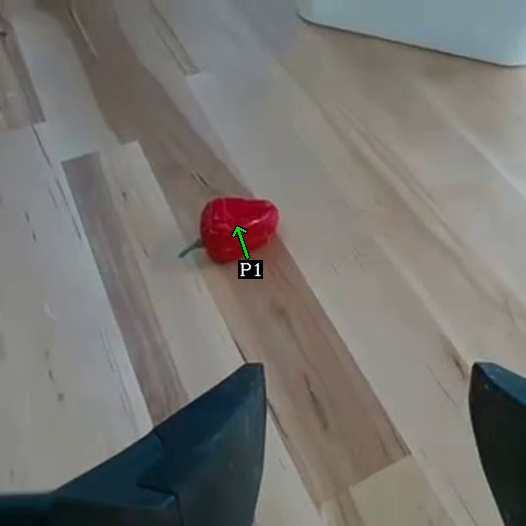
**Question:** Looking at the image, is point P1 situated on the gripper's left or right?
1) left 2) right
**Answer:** 1

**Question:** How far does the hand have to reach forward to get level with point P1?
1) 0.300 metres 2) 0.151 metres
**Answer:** 2

